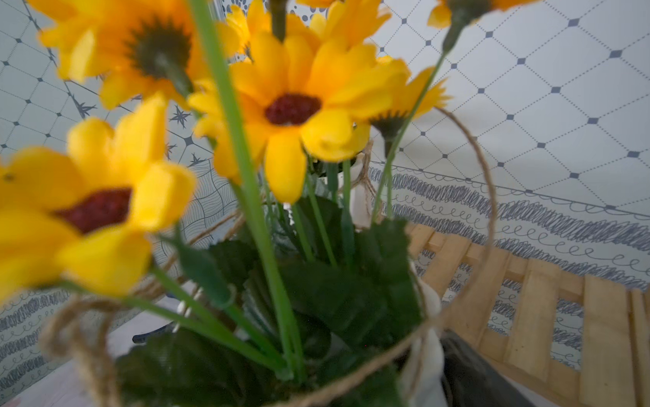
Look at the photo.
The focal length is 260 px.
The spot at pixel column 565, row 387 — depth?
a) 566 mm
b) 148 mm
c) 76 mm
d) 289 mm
b

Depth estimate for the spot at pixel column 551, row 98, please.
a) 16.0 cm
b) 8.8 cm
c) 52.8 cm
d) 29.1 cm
d

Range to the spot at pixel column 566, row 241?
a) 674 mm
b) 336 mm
b

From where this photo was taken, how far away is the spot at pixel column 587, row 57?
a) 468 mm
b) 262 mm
b

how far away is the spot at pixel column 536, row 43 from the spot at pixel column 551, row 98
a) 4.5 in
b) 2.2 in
b

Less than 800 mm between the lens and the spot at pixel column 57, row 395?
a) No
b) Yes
b

